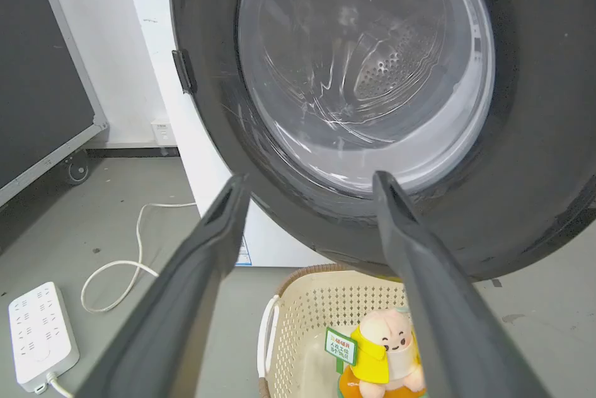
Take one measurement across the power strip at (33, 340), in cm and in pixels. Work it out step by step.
True size ≈ 11.1 cm
Edges: (12, 347), (71, 329)
Size in the image = √((71 - 12)² + (347 - 329)²) = 62 px
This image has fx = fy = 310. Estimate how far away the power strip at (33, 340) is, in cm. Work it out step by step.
Depth = focal length × true size / size in the image = 310 × 11.1 / 62 = 55.5 cm
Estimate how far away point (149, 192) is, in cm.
101.6
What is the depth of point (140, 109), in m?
1.12
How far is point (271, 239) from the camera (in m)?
0.63
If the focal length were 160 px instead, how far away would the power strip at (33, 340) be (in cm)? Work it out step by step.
Depth = focal length × true size / size in the image = 160 × 11.1 / 62 = 28.6 cm
